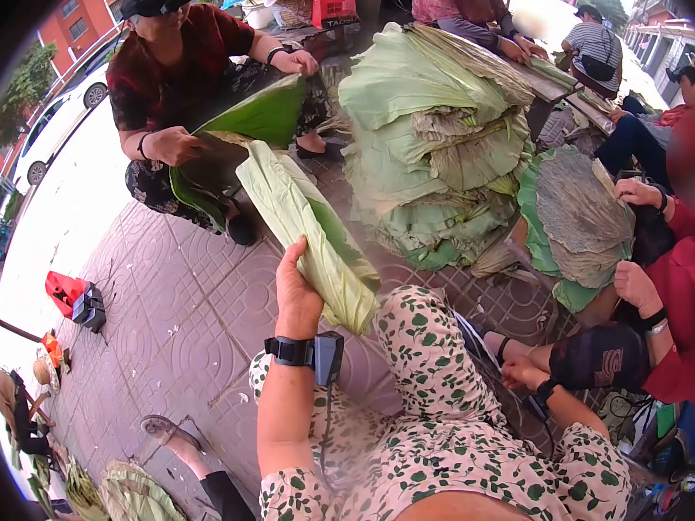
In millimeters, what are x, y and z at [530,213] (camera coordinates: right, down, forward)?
(400, -110, 483)

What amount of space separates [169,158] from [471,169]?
2.193 feet

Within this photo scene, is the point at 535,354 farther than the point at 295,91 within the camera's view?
No

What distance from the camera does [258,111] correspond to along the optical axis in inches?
22.12

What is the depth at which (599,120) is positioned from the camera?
0.754 m

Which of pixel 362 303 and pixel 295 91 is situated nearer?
pixel 362 303

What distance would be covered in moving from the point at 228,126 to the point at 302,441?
2.223 feet

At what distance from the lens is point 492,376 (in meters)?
0.664

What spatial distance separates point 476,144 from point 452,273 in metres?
0.436

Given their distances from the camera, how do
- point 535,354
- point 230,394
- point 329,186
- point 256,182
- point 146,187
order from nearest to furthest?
point 256,182 → point 535,354 → point 146,187 → point 230,394 → point 329,186

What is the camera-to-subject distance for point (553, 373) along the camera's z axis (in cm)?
38.2

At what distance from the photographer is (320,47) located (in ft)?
3.774

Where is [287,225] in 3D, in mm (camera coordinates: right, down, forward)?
(-87, -51, 381)

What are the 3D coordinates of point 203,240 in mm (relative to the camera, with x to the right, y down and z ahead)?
(-596, -88, 998)

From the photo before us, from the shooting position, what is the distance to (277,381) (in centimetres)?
31.6

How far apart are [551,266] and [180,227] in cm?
133.7

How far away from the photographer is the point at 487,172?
522mm

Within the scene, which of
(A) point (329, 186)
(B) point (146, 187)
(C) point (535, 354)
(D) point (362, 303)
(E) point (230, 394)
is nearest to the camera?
(D) point (362, 303)

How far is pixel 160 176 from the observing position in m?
0.570

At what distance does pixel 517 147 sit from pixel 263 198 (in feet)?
1.837

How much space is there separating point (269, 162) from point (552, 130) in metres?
1.695

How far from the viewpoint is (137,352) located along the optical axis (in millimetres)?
837

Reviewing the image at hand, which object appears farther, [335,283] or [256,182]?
[256,182]
